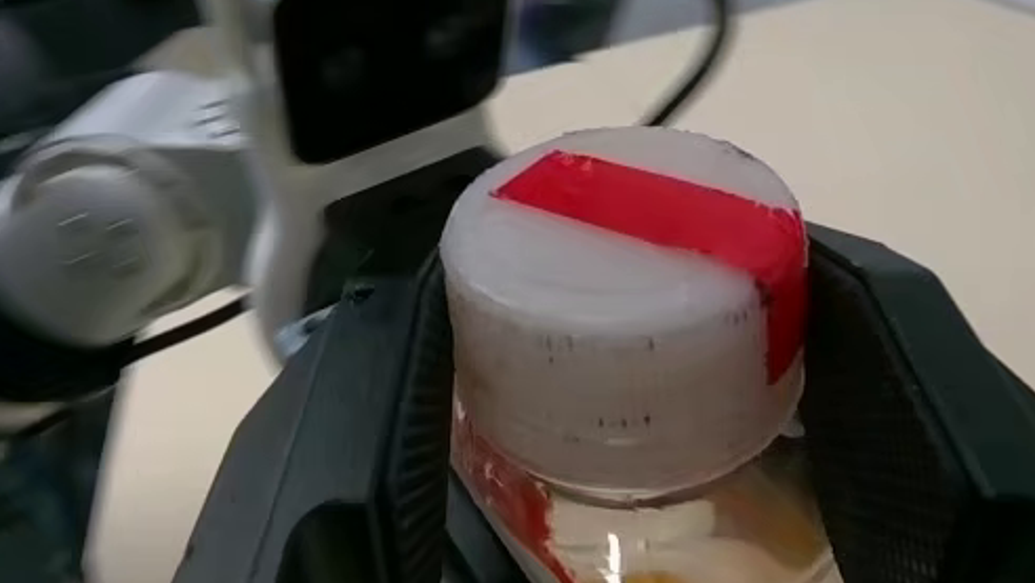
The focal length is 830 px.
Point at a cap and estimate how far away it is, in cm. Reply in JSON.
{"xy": [623, 262], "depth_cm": 8.1}
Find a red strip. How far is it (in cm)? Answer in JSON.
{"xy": [756, 238], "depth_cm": 8.1}
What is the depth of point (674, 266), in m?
0.079
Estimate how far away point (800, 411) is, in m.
0.087
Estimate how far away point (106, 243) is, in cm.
19.4
